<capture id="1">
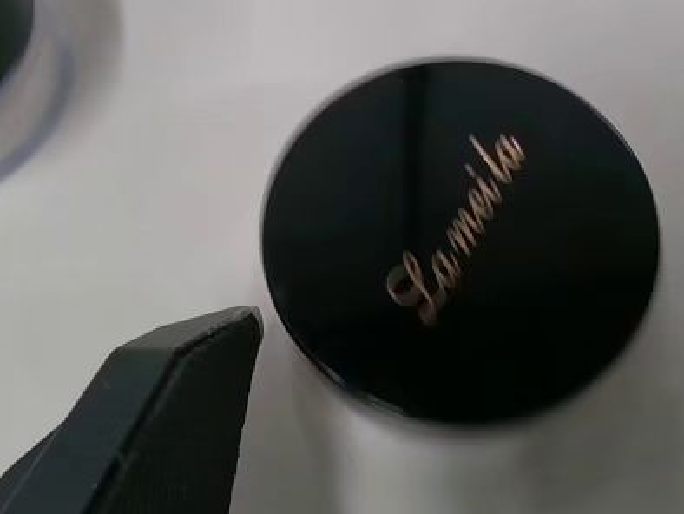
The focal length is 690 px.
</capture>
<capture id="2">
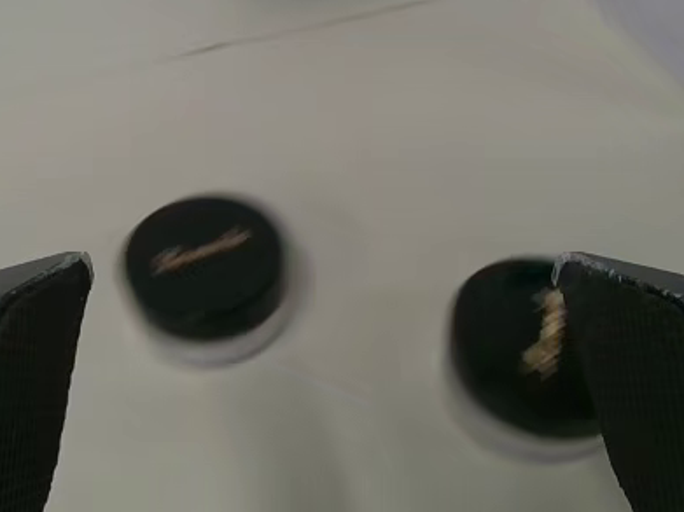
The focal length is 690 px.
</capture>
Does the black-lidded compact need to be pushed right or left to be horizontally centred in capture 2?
right
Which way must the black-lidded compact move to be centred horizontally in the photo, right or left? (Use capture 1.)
left
